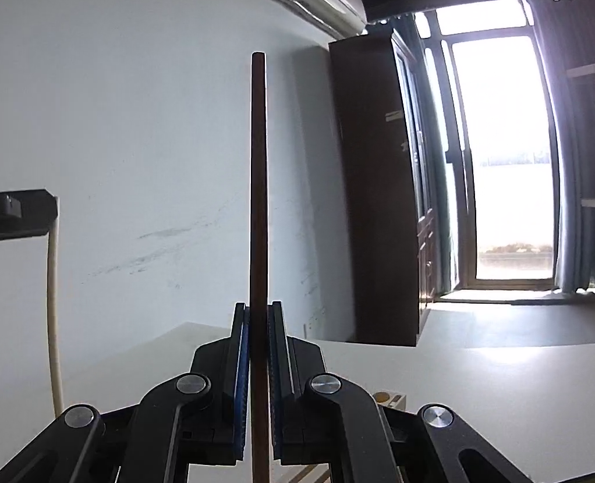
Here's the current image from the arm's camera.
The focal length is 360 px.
**Tell me how far into the scene point <241, 114> sits, measured from the camera.
A) 0.63 metres
B) 1.36 metres**
B

**is the camera less than 2 metres away from point <140, 28>
A) No
B) Yes**
B

**What's the z-distance of point <420, 85> from the camera?
A) 10.51 metres
B) 5.13 metres
C) 2.50 metres
D) 1.22 metres**
C

**How far does point <241, 202> lie from the point of view of this shot?
A) 1.38 metres
B) 2.87 metres**
A

**Distance, point <241, 202> to point <420, 85>?
A) 1.95 metres
B) 3.85 metres
C) 0.98 metres**
A

